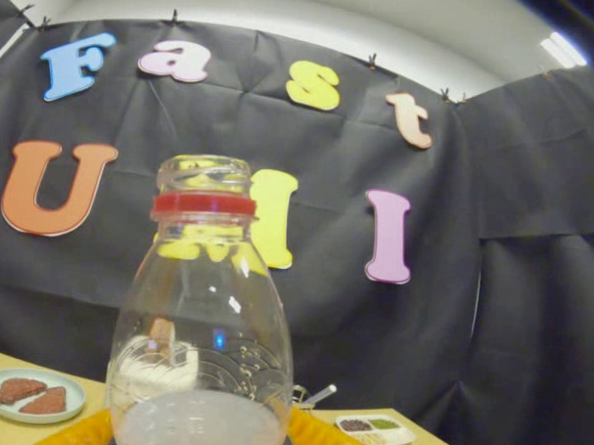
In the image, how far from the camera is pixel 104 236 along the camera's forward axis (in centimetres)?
65.0

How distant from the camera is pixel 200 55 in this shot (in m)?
0.928

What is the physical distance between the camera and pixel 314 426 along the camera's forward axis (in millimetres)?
98

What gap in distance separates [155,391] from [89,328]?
0.690 meters

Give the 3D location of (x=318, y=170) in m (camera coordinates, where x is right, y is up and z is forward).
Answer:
(0.067, 0.171, 0.918)

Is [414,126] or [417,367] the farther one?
[414,126]

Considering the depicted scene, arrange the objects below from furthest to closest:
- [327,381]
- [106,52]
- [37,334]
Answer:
[106,52]
[327,381]
[37,334]

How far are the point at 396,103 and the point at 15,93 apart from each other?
4.390ft

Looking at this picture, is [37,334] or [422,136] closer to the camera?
[37,334]

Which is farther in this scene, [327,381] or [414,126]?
[414,126]

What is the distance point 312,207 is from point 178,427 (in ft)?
2.668

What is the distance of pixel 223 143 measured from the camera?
0.848 meters

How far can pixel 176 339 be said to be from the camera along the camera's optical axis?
6.9 centimetres

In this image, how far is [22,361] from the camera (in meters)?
0.431

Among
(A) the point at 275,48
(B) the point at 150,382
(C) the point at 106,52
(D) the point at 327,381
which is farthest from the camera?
(A) the point at 275,48

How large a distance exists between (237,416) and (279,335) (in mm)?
29

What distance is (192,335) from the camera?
0.230 ft

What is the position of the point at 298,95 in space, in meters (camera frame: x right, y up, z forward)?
(0.037, 0.481, 0.991)

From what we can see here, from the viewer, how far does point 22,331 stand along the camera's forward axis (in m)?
0.499

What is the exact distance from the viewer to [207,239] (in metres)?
0.084

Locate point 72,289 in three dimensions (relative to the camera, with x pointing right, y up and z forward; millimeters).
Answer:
(-501, -162, 581)

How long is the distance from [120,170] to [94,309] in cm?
40.6

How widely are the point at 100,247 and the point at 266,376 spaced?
2.338 feet
